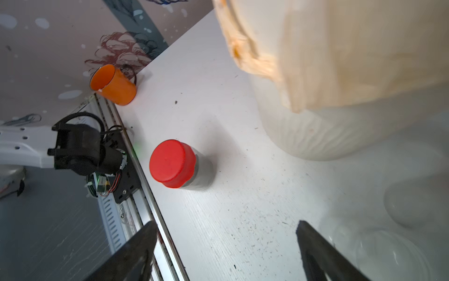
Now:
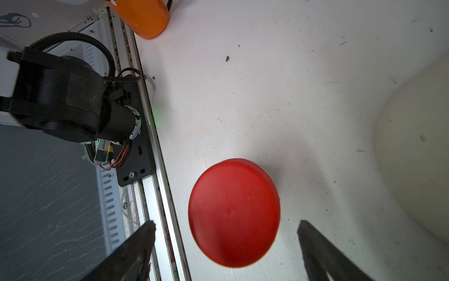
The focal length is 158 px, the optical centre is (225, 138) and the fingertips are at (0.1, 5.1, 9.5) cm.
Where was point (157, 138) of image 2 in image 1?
[139, 164]
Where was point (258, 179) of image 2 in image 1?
[179, 144]
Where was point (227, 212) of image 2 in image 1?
[165, 160]
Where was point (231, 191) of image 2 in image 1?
[166, 151]
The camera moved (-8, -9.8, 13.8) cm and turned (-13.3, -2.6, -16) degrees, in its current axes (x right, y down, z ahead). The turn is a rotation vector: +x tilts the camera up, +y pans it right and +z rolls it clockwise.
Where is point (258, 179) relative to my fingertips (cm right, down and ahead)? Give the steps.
Same point in image 1: (179, 144)
Lens distortion: small
Corrected for the turn = (179, 144) rotated by (13.3, 2.6, 16) degrees = (191, 95)
Shift in y = 95 - 179 = -84 px
Pixels from centre = 95 - 138 = -43 px
Depth = (focal length · move down - pixels from centre · move ahead) / shift = (158 · (-9.8) - (-43) · 13.8) / (-84) = (-1548.4 - (-593.4)) / (-84) = -955 / (-84) = 11.4 cm
Right of the camera ≈ 2.4 cm
Down from the camera ≈ 2.7 cm
Offset = (right, down, depth) - fingertips = (2.4, 2.7, 11.4) - (0.1, 5.1, 9.5) = (2.3, -2.4, 1.9) cm
Would the fingertips close on that exact spot? no
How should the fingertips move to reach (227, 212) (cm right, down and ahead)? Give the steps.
Same point in image 1: (165, 160)
Lens distortion: small
Corrected for the turn = (165, 160) rotated by (13.3, 2.6, 16) degrees = (174, 107)
Shift in y = 107 - 212 = -105 px
Pixels from centre = 107 - 138 = -31 px
Depth = (focal length · move down - pixels from centre · move ahead) / shift = (158 · (-9.8) - (-31) · 13.8) / (-105) = (-1548.4 - (-427.8)) / (-105) = -1120.6 / (-105) = 10.7 cm
Right of the camera ≈ 0.1 cm
Down from the camera ≈ 4.7 cm
Offset = (right, down, depth) - fingertips = (0.1, 4.7, 10.7) - (0.1, 5.1, 9.5) = (0.0, -0.4, 1.2) cm
Would the fingertips close on that exact spot? maybe
